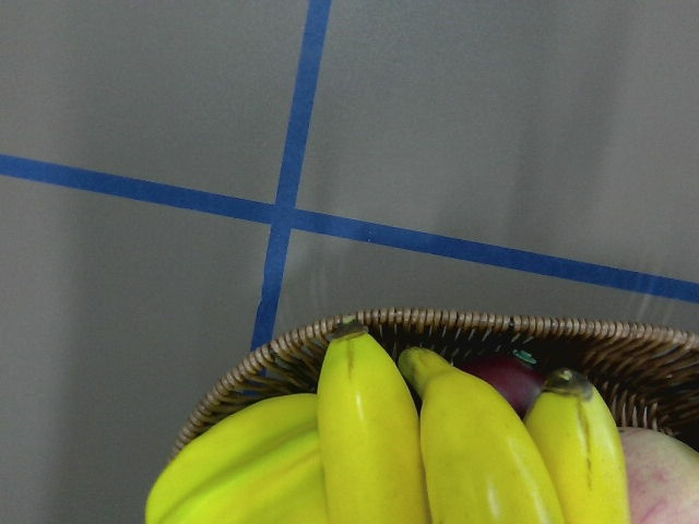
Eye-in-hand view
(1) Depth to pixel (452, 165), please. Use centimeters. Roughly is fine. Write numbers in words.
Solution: twenty-six centimetres
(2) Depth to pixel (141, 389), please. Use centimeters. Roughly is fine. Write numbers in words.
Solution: twenty-eight centimetres
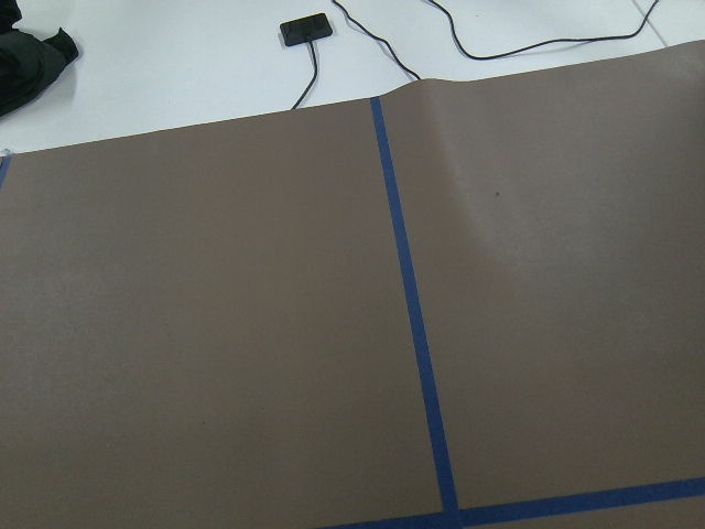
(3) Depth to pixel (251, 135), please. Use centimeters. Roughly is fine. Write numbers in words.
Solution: fifty-two centimetres
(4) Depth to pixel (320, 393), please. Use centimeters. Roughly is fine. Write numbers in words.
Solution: thirty-seven centimetres
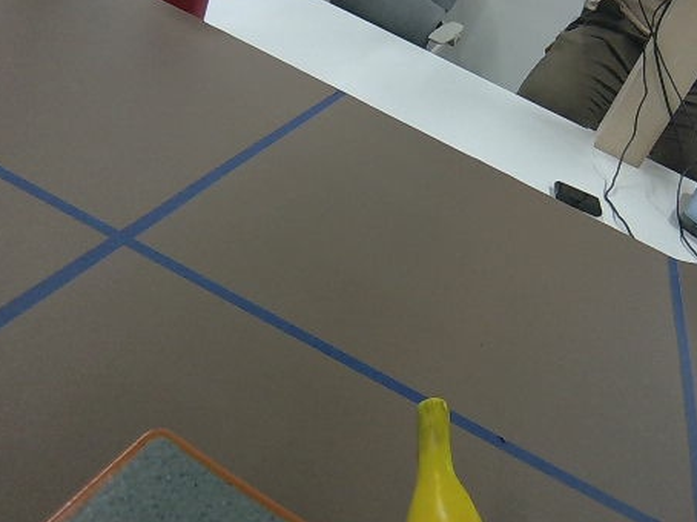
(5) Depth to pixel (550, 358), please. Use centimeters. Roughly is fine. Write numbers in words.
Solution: fifty-two centimetres
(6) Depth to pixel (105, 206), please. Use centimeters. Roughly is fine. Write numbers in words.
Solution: forty-nine centimetres
